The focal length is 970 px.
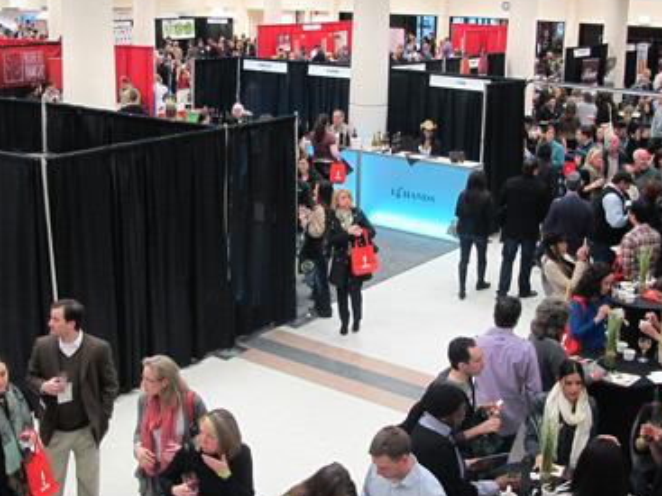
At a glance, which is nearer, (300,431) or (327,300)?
(300,431)

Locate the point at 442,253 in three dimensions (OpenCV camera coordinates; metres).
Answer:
(1.27, 0.06, 11.12)

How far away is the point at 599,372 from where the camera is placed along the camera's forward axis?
5740 mm

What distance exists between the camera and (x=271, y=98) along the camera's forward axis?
50.7ft

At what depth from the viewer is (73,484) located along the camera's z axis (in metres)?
5.84

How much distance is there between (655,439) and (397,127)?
981cm

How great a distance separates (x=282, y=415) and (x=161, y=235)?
1633 millimetres

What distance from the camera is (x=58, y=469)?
5.22 metres

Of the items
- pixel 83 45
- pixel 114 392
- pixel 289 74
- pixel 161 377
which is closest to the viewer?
pixel 161 377

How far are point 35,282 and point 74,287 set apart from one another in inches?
10.9

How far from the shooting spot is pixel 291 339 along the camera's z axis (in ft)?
27.5

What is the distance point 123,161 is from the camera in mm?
6921

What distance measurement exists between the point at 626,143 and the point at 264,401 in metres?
7.73

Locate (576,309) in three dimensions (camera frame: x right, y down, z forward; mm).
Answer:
(1553, 391, 6215)

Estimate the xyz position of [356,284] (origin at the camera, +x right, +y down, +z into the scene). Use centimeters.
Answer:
(21, 31, 826)

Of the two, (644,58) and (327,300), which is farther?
(644,58)

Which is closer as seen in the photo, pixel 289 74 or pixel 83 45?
pixel 83 45

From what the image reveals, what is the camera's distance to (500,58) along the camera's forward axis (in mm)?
18819

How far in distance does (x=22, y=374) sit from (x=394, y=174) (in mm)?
6443

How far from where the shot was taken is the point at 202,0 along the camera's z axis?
1377 inches

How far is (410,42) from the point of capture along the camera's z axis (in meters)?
27.7

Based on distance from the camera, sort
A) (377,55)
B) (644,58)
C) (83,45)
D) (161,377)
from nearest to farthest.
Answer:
(161,377), (83,45), (377,55), (644,58)

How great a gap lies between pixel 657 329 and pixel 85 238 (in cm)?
382
